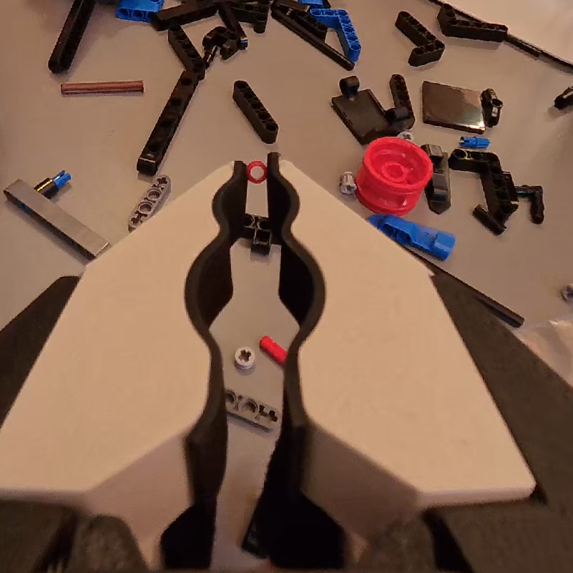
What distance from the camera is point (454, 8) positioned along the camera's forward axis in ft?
1.174

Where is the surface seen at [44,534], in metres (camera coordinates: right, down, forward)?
(-0.025, 0.025, 0.061)

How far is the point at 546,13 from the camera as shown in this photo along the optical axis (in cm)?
37.0

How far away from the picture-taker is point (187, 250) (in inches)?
3.93

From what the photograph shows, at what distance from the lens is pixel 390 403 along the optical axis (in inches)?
3.03

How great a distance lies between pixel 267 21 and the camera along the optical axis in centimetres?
31.4

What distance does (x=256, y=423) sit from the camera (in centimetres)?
20.3

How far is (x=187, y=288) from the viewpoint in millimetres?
92

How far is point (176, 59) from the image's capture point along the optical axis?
0.295 meters

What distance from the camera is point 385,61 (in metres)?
0.322
